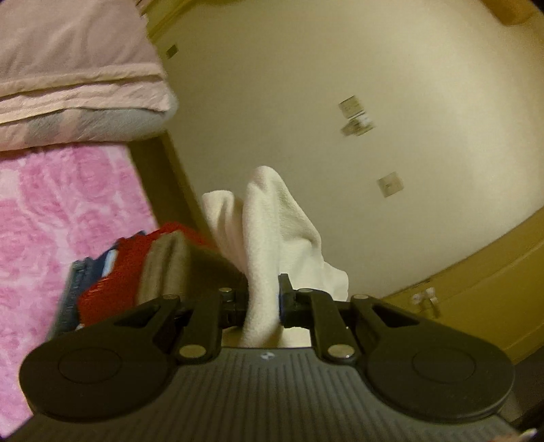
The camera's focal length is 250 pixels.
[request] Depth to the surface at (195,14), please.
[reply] 1.262 m
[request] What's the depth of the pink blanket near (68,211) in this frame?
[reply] 0.336 m
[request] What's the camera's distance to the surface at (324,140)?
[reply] 1.185 m
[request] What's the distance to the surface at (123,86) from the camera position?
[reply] 0.407 m
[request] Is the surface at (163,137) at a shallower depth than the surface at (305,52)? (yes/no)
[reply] no
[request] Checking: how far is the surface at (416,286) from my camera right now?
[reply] 1.115 m
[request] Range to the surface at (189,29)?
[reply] 1.303 m
